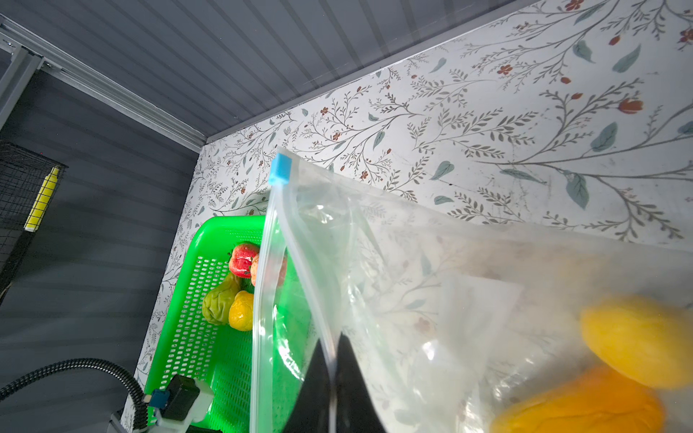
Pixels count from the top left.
At what distance from the camera does the spot at <486, 84> appear in inches? Answer: 12.7 inches.
I need to know: is the spot at <103, 337> nearer the camera than the spot at <353, 125> is? Answer: No.
the depth at the spot at <109, 87> in inches? Answer: 24.7 inches.
Depth reading at the spot at <528, 23> in inches? Answer: 12.4 inches.
Of the spot at <458, 22> and the spot at <204, 91>, which sits deeper in the scene? Answer: The spot at <204, 91>.
Kindly provide the distance between the spot at <486, 84> and the spot at <109, 87>. Report lengths in inches. Answer: 33.4 inches.
Could you tell me how far apart the spot at <458, 22> and the spot at <353, 125> really are in inches? Answer: 8.6 inches.
